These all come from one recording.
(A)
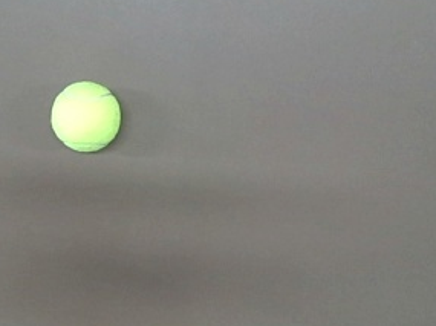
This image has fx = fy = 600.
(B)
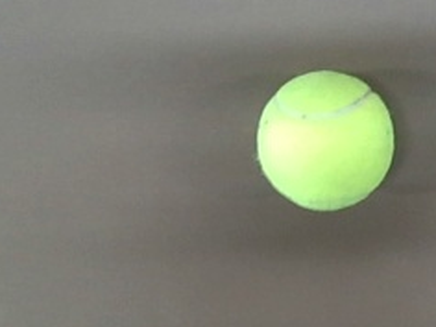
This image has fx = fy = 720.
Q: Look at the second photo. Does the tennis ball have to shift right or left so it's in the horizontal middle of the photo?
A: Left.
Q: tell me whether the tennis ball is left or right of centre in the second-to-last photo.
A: Left.
